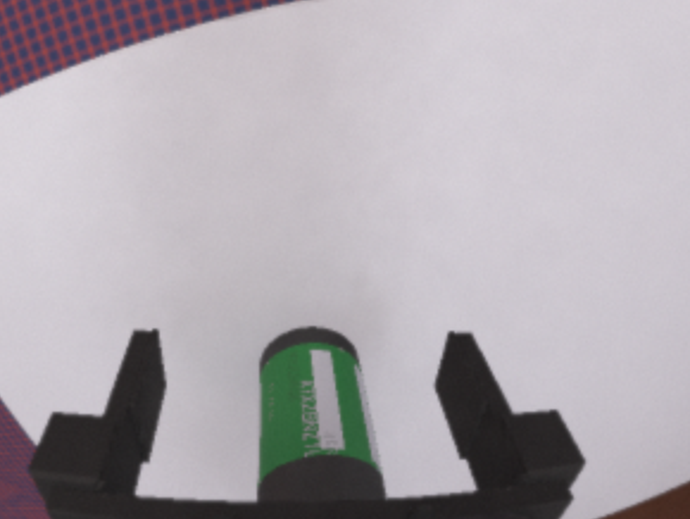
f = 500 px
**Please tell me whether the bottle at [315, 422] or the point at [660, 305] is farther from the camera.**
point at [660, 305]

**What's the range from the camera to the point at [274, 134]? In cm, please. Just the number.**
22.4

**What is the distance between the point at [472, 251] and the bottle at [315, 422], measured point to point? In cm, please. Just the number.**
12.6

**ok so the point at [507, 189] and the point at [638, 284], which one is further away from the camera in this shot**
point at [638, 284]

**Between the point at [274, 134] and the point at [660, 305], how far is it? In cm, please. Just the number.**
29.1

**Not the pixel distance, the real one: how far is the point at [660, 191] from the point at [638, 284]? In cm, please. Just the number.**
6.7

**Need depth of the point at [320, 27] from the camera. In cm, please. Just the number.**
20.2

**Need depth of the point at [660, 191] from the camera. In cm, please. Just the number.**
26.6

